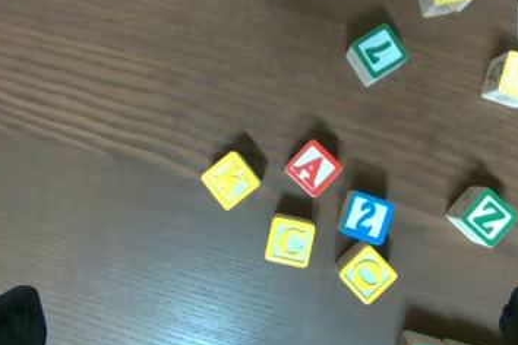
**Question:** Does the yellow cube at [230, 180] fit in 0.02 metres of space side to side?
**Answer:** no

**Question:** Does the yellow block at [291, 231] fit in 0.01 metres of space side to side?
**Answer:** no

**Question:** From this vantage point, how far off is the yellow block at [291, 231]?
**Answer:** 32.4 centimetres

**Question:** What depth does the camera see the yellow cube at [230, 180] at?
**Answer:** 32.6 centimetres

